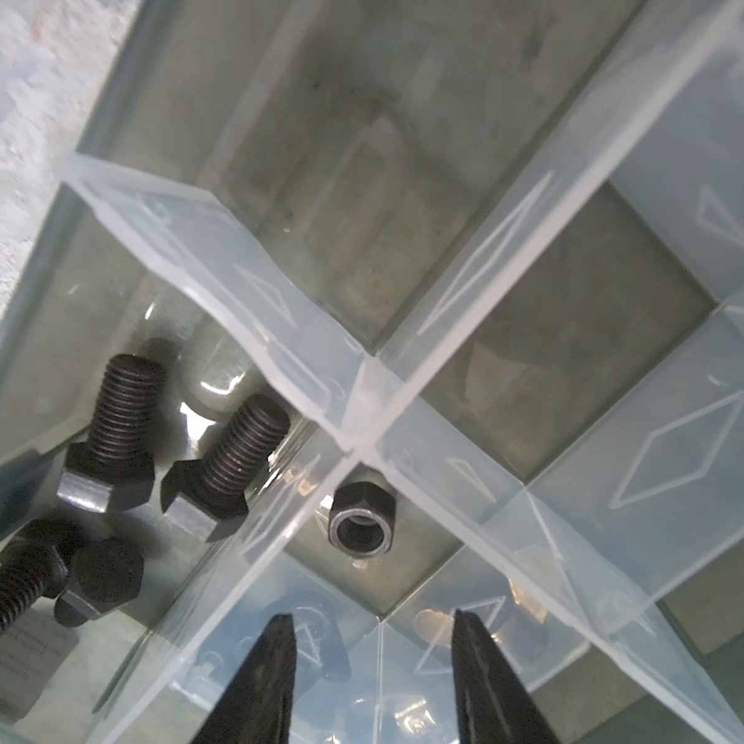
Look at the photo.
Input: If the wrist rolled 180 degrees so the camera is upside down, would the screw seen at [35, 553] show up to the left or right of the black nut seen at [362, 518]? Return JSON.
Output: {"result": "right"}
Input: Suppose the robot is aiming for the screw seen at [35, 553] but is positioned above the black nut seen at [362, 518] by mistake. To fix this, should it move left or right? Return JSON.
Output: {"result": "left"}
